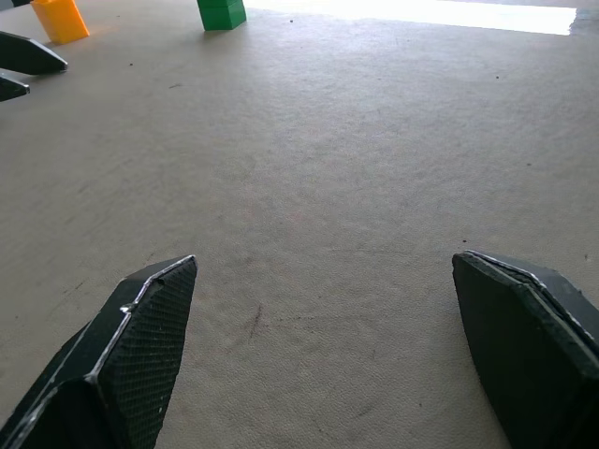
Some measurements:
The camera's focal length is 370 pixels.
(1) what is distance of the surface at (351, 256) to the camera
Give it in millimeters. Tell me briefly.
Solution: Roughly 118 mm from the viewpoint.
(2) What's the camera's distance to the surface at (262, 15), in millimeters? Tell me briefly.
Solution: It's about 353 mm away.
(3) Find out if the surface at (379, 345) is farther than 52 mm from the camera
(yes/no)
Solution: yes
